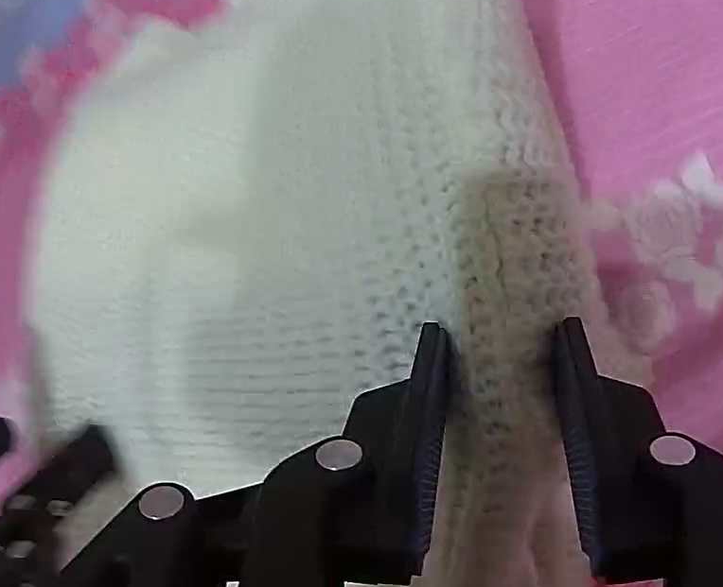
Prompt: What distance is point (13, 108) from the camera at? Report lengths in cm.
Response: Point (13, 108) sits about 44.7 cm away.

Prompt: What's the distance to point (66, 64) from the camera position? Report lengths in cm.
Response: 40.6 cm, roughly.

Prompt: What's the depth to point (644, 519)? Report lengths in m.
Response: 0.068 m or so.

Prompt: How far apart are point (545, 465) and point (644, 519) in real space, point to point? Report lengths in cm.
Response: About 4.9 cm apart.

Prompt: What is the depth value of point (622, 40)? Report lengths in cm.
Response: Looks like 17.3 cm.

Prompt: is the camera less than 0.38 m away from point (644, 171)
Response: Yes

